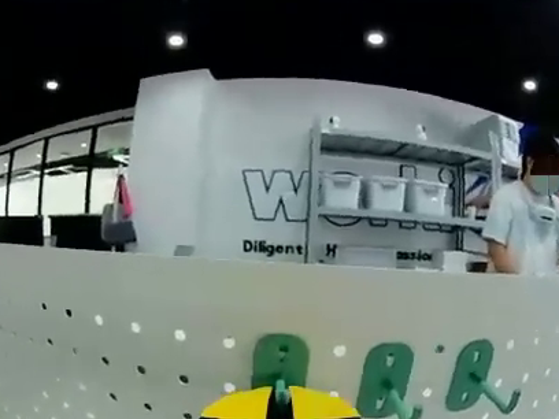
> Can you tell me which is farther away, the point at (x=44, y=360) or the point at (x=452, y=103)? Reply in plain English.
Of the pair the point at (x=44, y=360) and the point at (x=452, y=103), the one farther out is the point at (x=452, y=103).
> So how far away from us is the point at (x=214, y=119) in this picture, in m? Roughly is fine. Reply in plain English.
The point at (x=214, y=119) appears at a camera distance of 2.6 m.
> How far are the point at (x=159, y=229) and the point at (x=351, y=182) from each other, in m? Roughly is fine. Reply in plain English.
The vector from the point at (x=159, y=229) to the point at (x=351, y=182) has a length of 1.6 m.
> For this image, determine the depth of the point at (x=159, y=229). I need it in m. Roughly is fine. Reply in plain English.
The point at (x=159, y=229) is at a depth of 2.4 m.
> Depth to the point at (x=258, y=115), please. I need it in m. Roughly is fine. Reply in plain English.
The image puts the point at (x=258, y=115) at a depth of 2.6 m.
